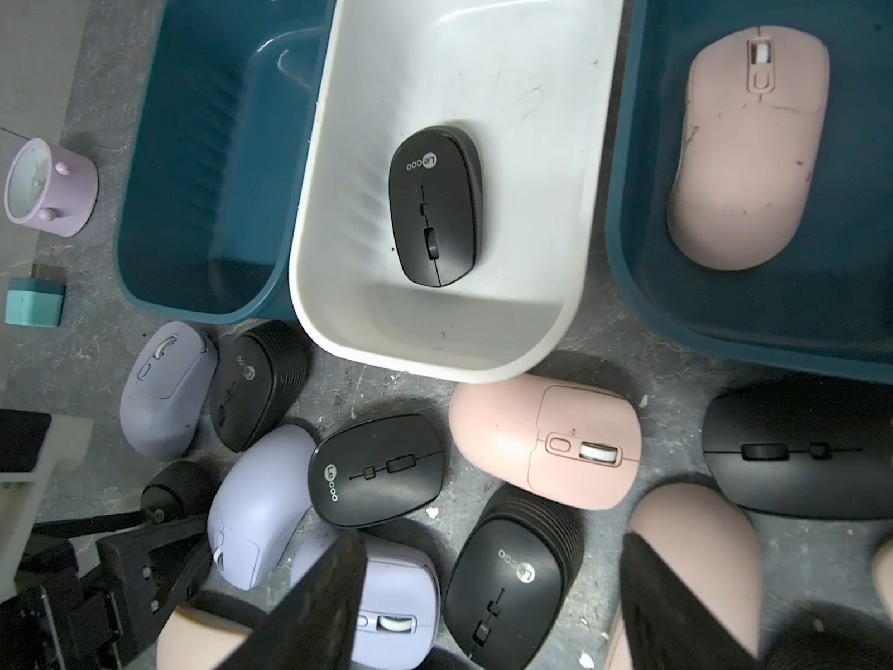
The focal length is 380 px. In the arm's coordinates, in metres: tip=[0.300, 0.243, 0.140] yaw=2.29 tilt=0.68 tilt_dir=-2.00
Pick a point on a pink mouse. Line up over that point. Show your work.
Pink mouse: pixel (744, 162)
Spot straight below the gripper: (559, 475)
Offset right in the image ≈ 0.088 m
Offset up in the image ≈ 0.133 m
Image right, in the arm's axes = (cos(yaw), sin(yaw)) = (cos(2.29), sin(2.29)) = (-0.659, 0.752)
Image up, in the arm's axes = (-sin(yaw), cos(yaw)) = (-0.752, -0.659)
Move = offset right × image right + offset up × image up = 0.088 × (-0.659, 0.752) + 0.133 × (-0.752, -0.659) = (-0.158, -0.021) m
Target = tip + move = (0.300, 0.243) + (-0.158, -0.021) = (0.142, 0.222) m
Distance to move = √((-0.158)² + (-0.021)²) = 0.159 m
Lined up before the move (within 0.02 m)? 0.159 ≥ 0.02, so no
